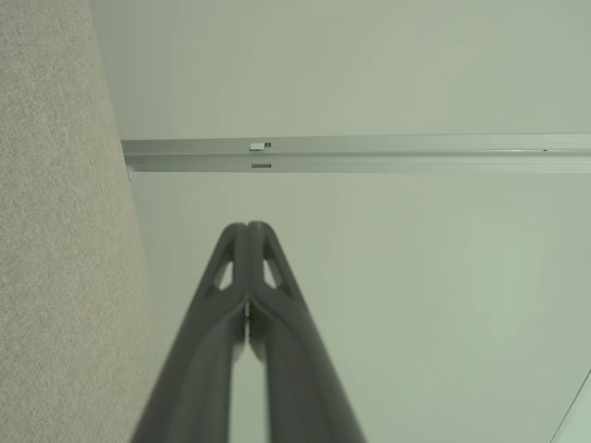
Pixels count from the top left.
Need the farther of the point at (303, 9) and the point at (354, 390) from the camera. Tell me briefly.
The point at (354, 390), I'd say.
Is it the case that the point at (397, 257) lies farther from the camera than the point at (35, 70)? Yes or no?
yes
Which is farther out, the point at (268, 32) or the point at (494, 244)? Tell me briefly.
The point at (494, 244), I'd say.
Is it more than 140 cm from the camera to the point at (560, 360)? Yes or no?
no
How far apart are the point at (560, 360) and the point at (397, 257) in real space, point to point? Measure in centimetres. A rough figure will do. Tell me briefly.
Roughly 45 cm in a straight line.
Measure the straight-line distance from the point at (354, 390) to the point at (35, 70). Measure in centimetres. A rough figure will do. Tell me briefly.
Looks like 96 cm.
